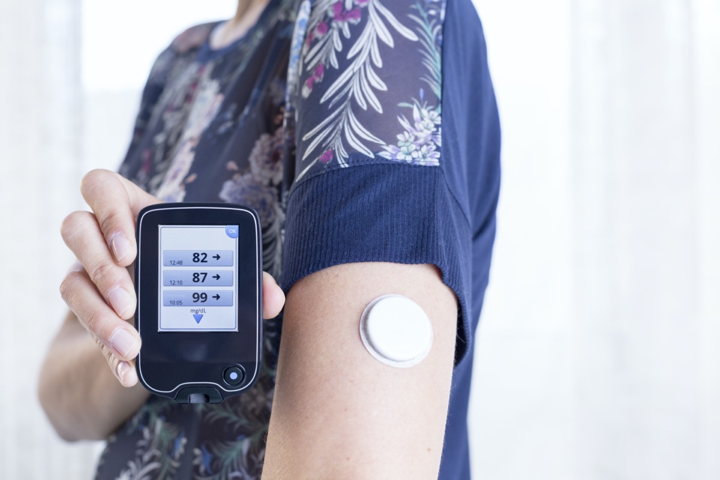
How far does point <146, 288> lie from the point of view of this shot? -> The camera is 39.8 cm from point <146, 288>.
Distance between the circular sensor disc at <396, 331> and the black device casing at <198, 350> please -> roughly 11.1 cm
Based on this photo, what's the distance between point <228, 164> and point <360, 191>? -> That's roughly 12.7 cm.
If you measured from the camera, would the black device casing at <198, 350> or the circular sensor disc at <396, 331> be closer? -> The circular sensor disc sits closer.
Compare point <360, 191> with point <65, 387>: which one is closer to the camera? -> Point <360, 191> sits closer.
How far is point <228, 164> from where the picture was taken? -> The depth is 47.7 cm.
Any idea how far point <146, 288> is from point <65, 387>? -> 22.5 cm or so.
